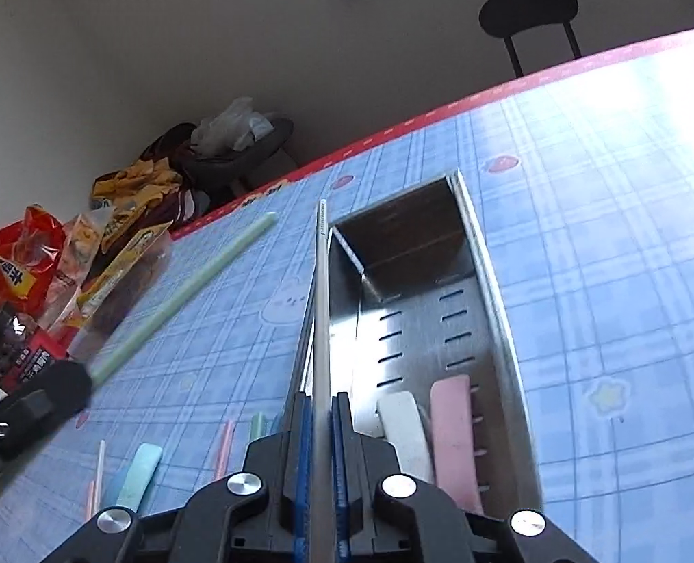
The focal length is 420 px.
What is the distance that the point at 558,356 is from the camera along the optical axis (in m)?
0.166

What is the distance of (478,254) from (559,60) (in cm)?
103.8

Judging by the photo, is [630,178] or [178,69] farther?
[178,69]

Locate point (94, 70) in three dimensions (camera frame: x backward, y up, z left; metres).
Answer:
(-1.091, 0.720, 0.826)

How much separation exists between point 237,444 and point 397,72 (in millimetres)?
1096

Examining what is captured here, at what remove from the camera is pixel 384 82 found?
109.2cm

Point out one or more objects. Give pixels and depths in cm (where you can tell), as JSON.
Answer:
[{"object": "pink spoon", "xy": [451, 414], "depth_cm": 16.1}, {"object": "white spoon", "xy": [406, 428], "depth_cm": 16.1}, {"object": "green chopstick", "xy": [198, 280]}, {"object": "thin grey chopstick", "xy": [321, 306]}]

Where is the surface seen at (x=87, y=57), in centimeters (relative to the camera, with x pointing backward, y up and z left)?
(-106.7, 76.8, 85.3)

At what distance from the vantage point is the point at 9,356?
0.367 m

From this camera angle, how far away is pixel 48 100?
3.051 ft

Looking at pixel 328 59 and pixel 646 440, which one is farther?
pixel 328 59

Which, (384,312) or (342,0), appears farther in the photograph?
(342,0)

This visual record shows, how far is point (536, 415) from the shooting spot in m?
0.153

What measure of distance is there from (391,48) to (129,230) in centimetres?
82.5

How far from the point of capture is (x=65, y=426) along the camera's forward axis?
0.375 meters

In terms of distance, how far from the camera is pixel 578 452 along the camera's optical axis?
0.430ft

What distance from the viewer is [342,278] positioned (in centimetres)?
25.6

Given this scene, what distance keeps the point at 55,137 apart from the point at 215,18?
586 millimetres
